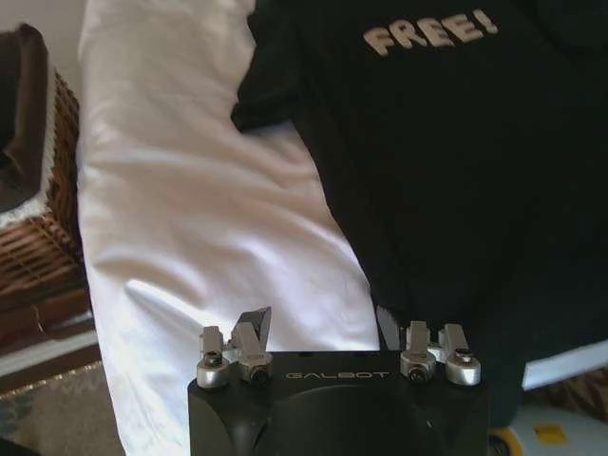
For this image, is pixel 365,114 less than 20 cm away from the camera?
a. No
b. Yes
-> a.
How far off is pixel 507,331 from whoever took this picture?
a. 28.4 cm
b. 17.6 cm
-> a.
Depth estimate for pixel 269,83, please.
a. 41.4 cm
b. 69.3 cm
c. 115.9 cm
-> a.
